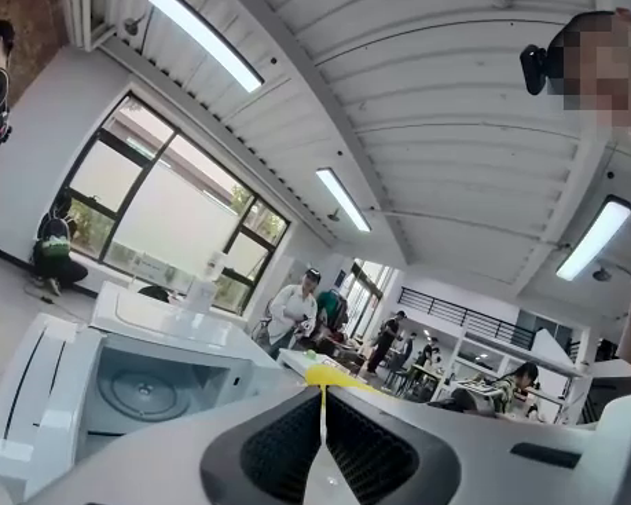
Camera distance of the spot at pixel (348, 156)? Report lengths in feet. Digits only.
6.7
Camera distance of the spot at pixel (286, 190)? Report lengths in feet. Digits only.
12.4
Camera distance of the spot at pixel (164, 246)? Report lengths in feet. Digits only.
9.2
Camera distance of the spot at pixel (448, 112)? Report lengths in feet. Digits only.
4.3
